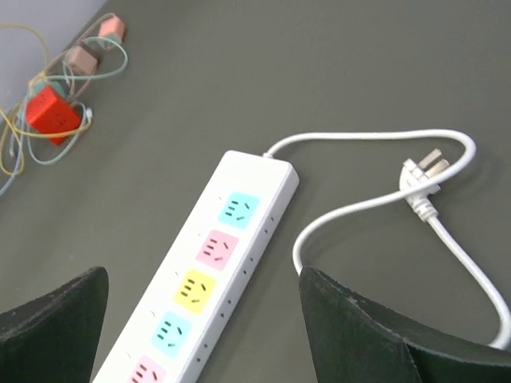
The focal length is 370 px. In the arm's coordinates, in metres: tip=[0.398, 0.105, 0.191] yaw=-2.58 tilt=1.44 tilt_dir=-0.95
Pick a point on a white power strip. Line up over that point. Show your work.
White power strip: at (194, 298)
Going straight down, the gripper lands at: (299, 360)
Error right in the picture ~ -0.079 m
Error up in the picture ~ 0.053 m
Picture right, in the arm's axes = (cos(yaw), sin(yaw)) = (cos(-2.58), sin(-2.58)) = (-0.846, -0.533)
Picture up, in the arm's axes = (-sin(yaw), cos(yaw)) = (0.533, -0.846)
Move = error right * picture right + error up * picture up = -0.079 * (-0.846, -0.533) + 0.053 * (0.533, -0.846) = (0.095, -0.003) m
Target = tip + move = (0.398, 0.105) + (0.095, -0.003) = (0.493, 0.102) m
Distance to move = sqrt(0.095**2 + (-0.003)**2) = 0.095 m
Lined up to begin with (within 0.02 m)? 0.095 >= 0.02, so no
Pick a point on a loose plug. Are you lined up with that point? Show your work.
Loose plug: at (423, 171)
Going straight down, the gripper lands at: (299, 360)
Error right in the picture ~ 0.121 m
Error up in the picture ~ 0.125 m
Picture right, in the arm's axes = (cos(yaw), sin(yaw)) = (cos(-2.58), sin(-2.58)) = (-0.846, -0.533)
Picture up, in the arm's axes = (-sin(yaw), cos(yaw)) = (0.533, -0.846)
Move = error right * picture right + error up * picture up = 0.121 * (-0.846, -0.533) + 0.125 * (0.533, -0.846) = (-0.036, -0.170) m
Target = tip + move = (0.398, 0.105) + (-0.036, -0.170) = (0.362, -0.065) m
Distance to move = sqrt((-0.036)**2 + (-0.170)**2) = 0.174 m
Lined up (within 0.02 m)? 0.174 >= 0.02, so no
